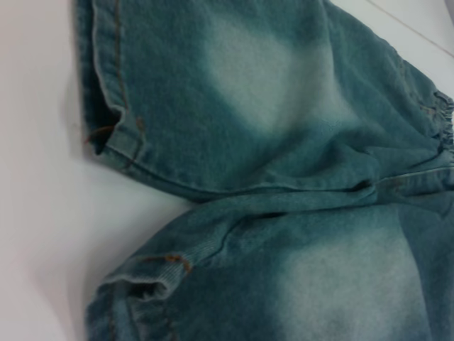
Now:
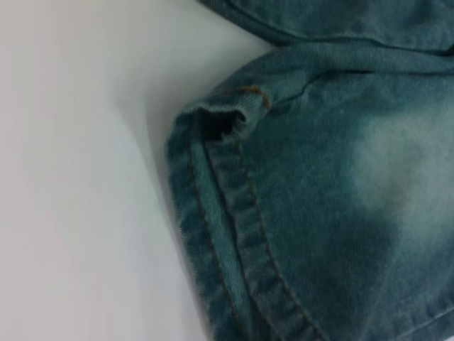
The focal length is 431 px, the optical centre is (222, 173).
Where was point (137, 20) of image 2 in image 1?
[62, 195]
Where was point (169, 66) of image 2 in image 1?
[92, 233]
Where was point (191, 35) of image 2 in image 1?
[115, 201]
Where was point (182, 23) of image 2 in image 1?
[107, 192]
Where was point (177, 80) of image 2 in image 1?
[100, 245]
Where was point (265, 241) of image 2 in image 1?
out of view
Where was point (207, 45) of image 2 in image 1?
[131, 209]
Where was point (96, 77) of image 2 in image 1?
[18, 254]
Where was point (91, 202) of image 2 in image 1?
out of view
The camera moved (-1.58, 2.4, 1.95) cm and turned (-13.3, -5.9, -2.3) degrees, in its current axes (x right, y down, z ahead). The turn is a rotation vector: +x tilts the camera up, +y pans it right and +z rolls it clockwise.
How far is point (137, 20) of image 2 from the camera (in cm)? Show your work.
Match in image 1: (62, 195)
Lens distortion: small
Without the rotation = (62, 195) rotated by (13.3, 5.9, 2.3) degrees = (110, 89)
Parallax in y = 89 - 20 = 69 px
Pixels from centre = 89 - 173 = -84 px
Depth = (focal length · move down - pixels from centre · move ahead) / parallax = (431 · 2.4 - (-84) · 1.95) / 69 = (1034.4 - (-163.8)) / 69 = 1198.2 / 69 = 17.4 cm
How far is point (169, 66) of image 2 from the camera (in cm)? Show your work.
Match in image 1: (92, 233)
Lens distortion: small
Without the rotation = (92, 233) rotated by (13.3, 5.9, 2.3) degrees = (139, 128)
Parallax in y = 128 - 66 = 62 px
Pixels from centre = 128 - 173 = -45 px
Depth = (focal length · move down - pixels from centre · move ahead) / parallax = (431 · 2.4 - (-45) · 1.95) / 62 = (1034.4 - (-87.75)) / 62 = 1122.15 / 62 = 18.1 cm
